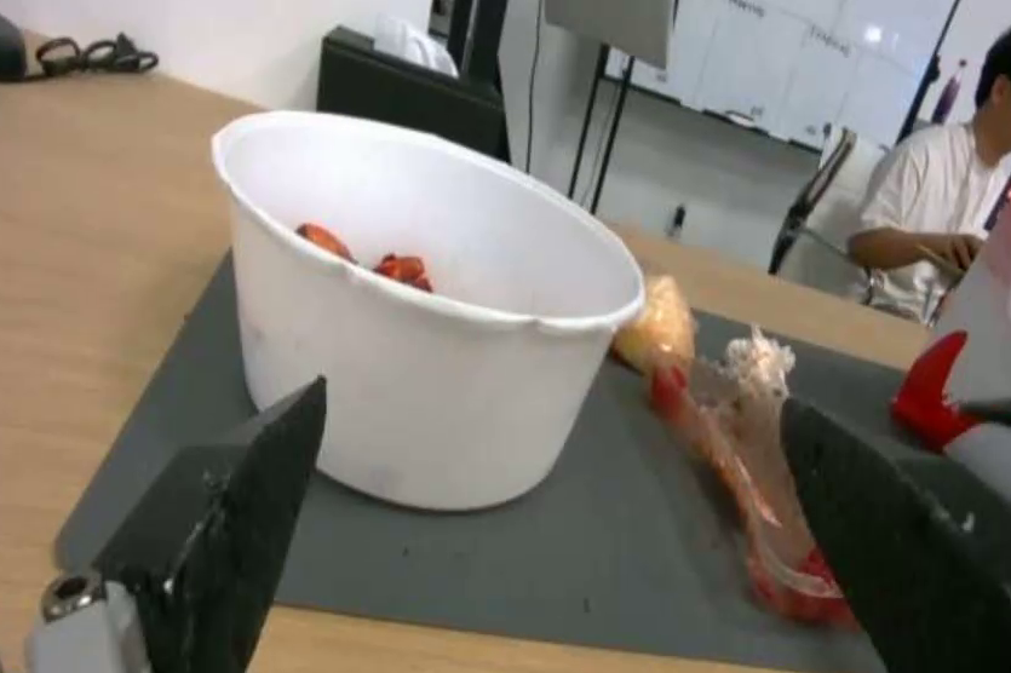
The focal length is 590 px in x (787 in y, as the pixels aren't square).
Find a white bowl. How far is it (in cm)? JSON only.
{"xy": [459, 385], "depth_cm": 25.5}
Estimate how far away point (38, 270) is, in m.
0.348
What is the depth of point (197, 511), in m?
0.084
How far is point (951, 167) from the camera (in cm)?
191.1
